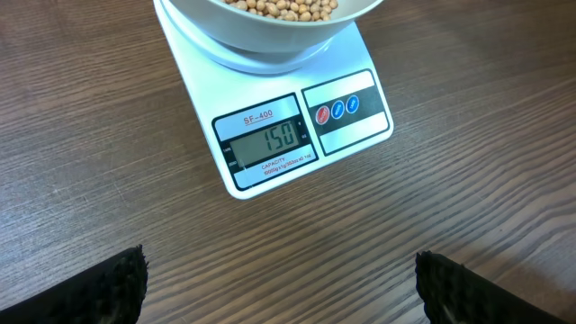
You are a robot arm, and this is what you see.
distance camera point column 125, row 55 21.6 centimeters
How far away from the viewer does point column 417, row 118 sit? 27.7 centimeters
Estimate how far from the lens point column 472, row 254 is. 27.0 centimeters
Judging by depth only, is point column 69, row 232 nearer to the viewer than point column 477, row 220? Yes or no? yes
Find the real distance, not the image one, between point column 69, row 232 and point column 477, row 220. 33.7 centimeters
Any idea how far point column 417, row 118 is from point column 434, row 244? 11.7 centimeters
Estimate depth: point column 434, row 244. 26.1 centimeters
